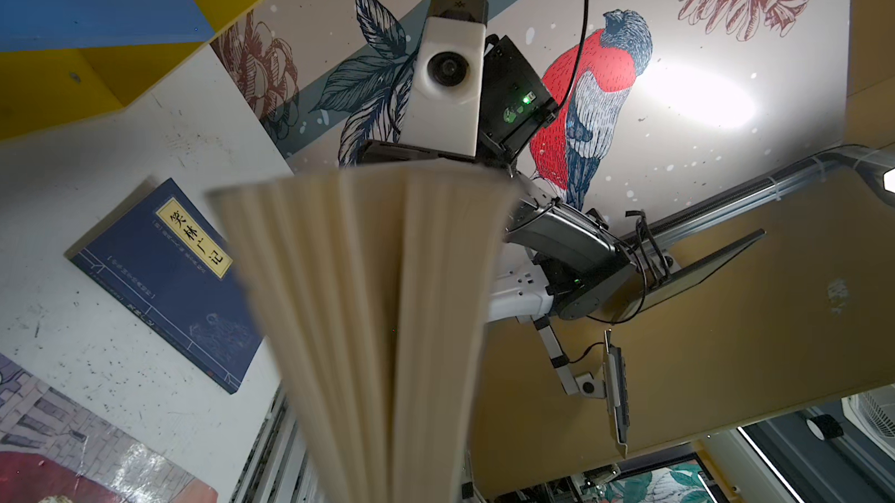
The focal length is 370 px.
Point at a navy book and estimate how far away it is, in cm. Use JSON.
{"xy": [157, 258], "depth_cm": 36.3}
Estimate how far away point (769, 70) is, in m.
0.64
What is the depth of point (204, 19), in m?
0.36
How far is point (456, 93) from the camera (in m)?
0.20
